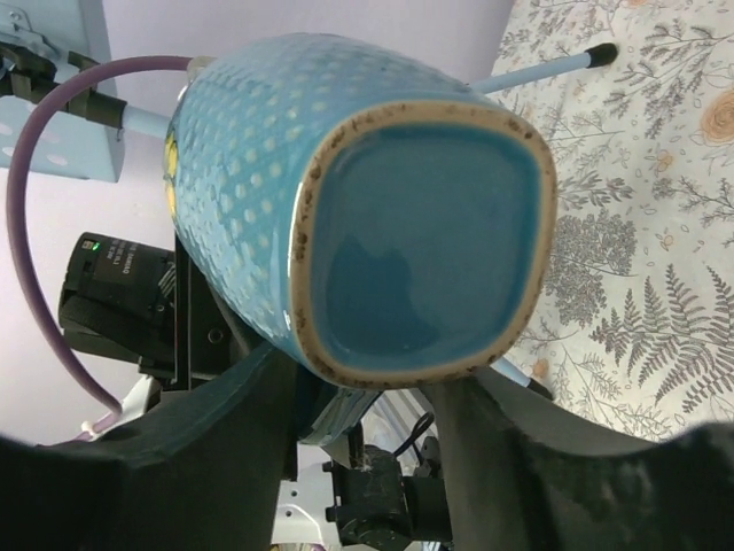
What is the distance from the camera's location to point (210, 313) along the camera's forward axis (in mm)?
200

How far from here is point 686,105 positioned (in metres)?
0.379

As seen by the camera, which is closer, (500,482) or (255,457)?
(500,482)

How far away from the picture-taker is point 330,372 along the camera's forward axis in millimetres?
83

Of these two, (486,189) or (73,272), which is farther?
(73,272)

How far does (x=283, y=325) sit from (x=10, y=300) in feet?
2.380

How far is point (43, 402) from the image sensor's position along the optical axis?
28.17 inches

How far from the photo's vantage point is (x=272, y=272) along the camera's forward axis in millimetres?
79

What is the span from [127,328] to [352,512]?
28.1cm

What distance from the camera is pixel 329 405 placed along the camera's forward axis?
161 mm

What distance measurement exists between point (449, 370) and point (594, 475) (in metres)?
0.047

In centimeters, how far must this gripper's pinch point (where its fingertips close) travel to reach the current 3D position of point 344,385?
6.4

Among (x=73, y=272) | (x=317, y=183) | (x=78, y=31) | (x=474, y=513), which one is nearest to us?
(x=317, y=183)

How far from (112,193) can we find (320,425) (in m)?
0.566

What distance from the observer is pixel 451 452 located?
114mm

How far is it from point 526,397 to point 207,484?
5.8cm

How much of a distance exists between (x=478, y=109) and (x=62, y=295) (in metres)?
0.254

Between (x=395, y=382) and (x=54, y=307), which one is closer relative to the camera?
(x=395, y=382)

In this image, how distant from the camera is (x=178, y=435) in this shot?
0.072 metres

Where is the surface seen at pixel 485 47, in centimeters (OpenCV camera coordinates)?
(17.2, -32.9, 71.9)

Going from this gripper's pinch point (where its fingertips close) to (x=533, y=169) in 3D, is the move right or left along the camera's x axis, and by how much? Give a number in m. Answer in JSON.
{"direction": "right", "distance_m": 0.030}

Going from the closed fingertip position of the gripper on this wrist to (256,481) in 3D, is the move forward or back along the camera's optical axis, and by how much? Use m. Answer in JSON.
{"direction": "back", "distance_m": 0.050}

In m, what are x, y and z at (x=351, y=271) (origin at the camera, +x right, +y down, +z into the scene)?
(-0.003, -0.001, 0.080)

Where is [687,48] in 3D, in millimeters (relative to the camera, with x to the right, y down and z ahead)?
(252, -178, 389)

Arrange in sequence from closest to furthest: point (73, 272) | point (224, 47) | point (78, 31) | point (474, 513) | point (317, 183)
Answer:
1. point (317, 183)
2. point (474, 513)
3. point (73, 272)
4. point (78, 31)
5. point (224, 47)

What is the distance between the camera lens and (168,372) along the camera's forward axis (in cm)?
29.5

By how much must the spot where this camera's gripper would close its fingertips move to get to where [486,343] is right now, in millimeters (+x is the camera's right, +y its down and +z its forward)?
(24, -7, -56)
